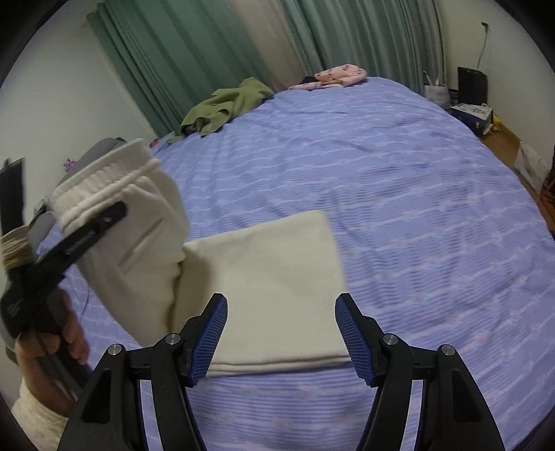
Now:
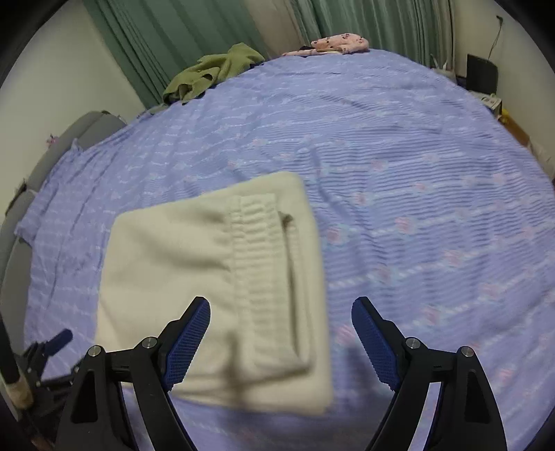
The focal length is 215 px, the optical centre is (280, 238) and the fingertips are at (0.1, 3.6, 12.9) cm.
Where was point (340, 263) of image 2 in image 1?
[356, 270]
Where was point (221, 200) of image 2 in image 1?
[267, 231]
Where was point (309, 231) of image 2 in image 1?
[336, 252]
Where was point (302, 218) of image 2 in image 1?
[328, 244]
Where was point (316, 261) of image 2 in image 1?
[338, 271]
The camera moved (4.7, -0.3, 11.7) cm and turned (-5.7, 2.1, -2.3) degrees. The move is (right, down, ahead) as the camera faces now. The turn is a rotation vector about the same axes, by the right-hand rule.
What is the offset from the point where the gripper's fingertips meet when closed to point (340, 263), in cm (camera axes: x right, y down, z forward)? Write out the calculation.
In image 1: (356, 270)
Lens distortion: too large to triangulate
Estimated depth ≈ 19.9 cm
Right of the camera ≈ 5.7 cm
Down from the camera ≈ 2.4 cm
From the fingertips = (right, down, depth) - fingertips = (5.7, 2.4, 19.9) - (0.1, 3.6, 12.9) = (5.6, -1.2, 7.0) cm
If I closed now, would that point be between the fingertips? no
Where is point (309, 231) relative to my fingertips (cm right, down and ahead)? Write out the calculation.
In image 1: (336, 252)
Lens distortion: too large to triangulate
Estimated depth ≈ 20.3 cm
Right of the camera = (x - centre x) * depth / focal length = (309 - 280) * 20.3 / 215 = 2.7 cm
Down from the camera = (y - centre y) * depth / focal length = (231 - 238) * 20.3 / 215 = -0.7 cm
From the fingertips = (right, down, depth) - fingertips = (2.7, -0.7, 20.3) - (0.1, 3.6, 12.9) = (2.6, -4.3, 7.4) cm
If I closed now, would that point be between the fingertips? no
